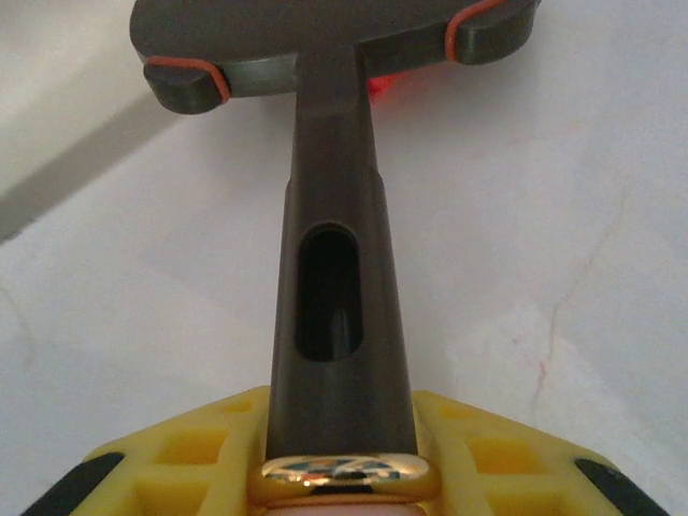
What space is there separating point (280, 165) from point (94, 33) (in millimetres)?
156

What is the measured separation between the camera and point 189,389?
146 millimetres

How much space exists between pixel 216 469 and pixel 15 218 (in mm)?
252

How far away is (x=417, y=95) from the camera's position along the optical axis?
0.170 metres

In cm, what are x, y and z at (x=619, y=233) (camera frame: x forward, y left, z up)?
(12.1, -8.0, 0.7)

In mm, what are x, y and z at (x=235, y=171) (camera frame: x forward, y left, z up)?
(187, 47, 38)

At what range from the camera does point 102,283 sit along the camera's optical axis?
0.184 m

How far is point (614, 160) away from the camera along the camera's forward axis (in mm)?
131

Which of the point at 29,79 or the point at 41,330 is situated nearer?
the point at 41,330

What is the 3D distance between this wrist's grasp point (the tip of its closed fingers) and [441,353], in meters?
0.040

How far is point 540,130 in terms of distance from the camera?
0.474 ft

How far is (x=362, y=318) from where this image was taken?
72 millimetres

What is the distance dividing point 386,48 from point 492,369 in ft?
0.310

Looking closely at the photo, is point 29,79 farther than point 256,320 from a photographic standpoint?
Yes

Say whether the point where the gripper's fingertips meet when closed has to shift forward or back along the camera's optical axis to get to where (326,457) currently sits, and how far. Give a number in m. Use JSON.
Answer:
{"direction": "back", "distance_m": 0.034}

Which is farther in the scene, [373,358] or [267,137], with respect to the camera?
[267,137]

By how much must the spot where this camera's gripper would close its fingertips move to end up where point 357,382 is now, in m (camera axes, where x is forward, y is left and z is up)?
(-0.028, -0.001, 0.014)

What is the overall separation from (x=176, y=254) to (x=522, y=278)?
0.438 ft

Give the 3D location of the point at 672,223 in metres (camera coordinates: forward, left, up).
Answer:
(0.117, -0.093, 0.010)

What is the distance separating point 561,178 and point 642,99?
3.9 centimetres

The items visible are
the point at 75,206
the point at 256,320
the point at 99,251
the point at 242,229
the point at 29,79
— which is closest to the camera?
the point at 256,320

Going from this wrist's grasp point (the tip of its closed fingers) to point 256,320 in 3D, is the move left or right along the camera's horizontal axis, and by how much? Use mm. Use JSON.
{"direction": "left", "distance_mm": 31}

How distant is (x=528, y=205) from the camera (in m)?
0.134

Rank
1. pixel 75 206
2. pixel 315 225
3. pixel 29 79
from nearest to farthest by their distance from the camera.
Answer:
pixel 315 225 < pixel 75 206 < pixel 29 79

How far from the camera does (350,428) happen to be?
0.063 m

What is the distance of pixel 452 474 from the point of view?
6.3 centimetres

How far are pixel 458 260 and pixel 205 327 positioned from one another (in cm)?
9.3
